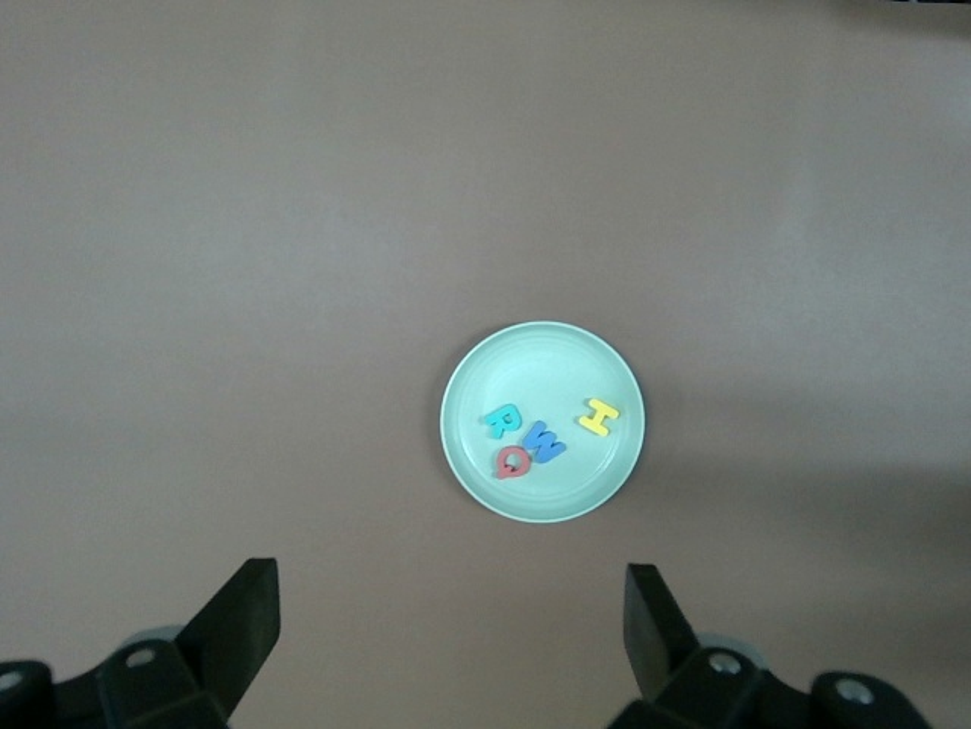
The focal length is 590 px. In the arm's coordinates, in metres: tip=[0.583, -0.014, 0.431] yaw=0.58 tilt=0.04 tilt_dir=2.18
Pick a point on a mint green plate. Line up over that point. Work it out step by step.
Mint green plate: at (543, 368)
Where the gripper would land: (481, 412)
Gap right in the picture ≈ 0.064 m
Gap up in the picture ≈ 0.043 m
Picture right, in the arm's axes = (cos(yaw), sin(yaw)) = (cos(0.58), sin(0.58)) = (0.836, 0.548)
Picture up, in the arm's axes = (-sin(yaw), cos(yaw)) = (-0.548, 0.836)
Move = gap right × picture right + gap up × picture up = 0.064 × (0.836, 0.548) + 0.043 × (-0.548, 0.836) = (0.030, 0.071) m
Goal = tip + move = (0.583, -0.014) + (0.030, 0.071) = (0.613, 0.057) m
Distance to move = √(0.030² + 0.071²) = 0.077 m
Lined up to begin with (within 0.02 m)? 0.077 ≥ 0.02, so no
